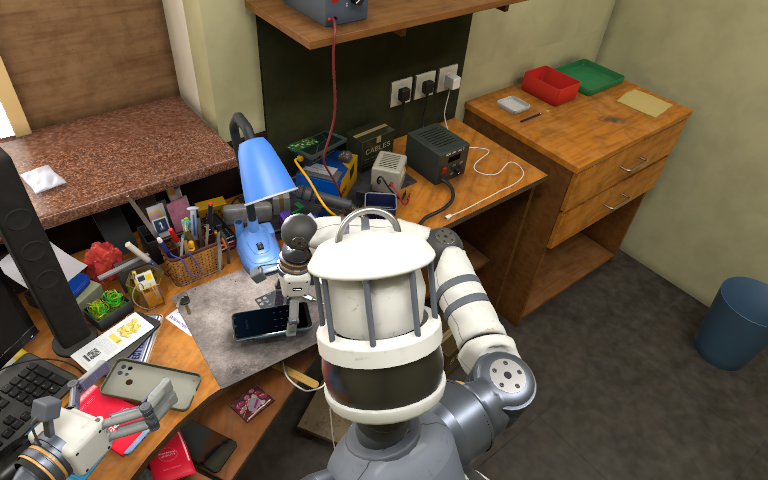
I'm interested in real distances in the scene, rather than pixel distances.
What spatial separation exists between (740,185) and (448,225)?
1359mm

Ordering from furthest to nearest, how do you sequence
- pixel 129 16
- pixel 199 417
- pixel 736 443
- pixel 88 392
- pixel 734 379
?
pixel 734 379, pixel 736 443, pixel 129 16, pixel 199 417, pixel 88 392

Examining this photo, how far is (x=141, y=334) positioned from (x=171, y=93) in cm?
72.3

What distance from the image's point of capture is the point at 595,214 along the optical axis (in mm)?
2005

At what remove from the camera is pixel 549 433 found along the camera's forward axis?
1.876 metres

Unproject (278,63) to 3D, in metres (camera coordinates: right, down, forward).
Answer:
(-0.268, -0.448, 1.369)

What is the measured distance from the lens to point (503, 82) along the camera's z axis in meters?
2.042

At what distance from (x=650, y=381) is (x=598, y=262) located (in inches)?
23.65

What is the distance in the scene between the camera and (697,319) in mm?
2331

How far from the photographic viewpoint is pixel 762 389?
6.821ft

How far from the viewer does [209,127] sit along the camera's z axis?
1.396m

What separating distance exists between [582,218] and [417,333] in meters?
1.528

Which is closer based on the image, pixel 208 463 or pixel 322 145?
pixel 208 463

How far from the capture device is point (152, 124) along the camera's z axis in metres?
1.386

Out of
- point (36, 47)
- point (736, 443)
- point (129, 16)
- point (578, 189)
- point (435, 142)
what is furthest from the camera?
point (736, 443)

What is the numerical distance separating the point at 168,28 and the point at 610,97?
5.166ft

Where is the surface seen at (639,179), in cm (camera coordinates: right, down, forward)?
(99.2, -23.5, 209.4)

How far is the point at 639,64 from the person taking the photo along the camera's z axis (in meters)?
2.232

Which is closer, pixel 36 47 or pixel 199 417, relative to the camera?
pixel 199 417

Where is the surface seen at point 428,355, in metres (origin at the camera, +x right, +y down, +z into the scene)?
(0.050, 0.129, 0.601)

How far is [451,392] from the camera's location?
78.8 centimetres

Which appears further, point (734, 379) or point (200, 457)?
point (734, 379)

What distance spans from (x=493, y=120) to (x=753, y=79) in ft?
3.134
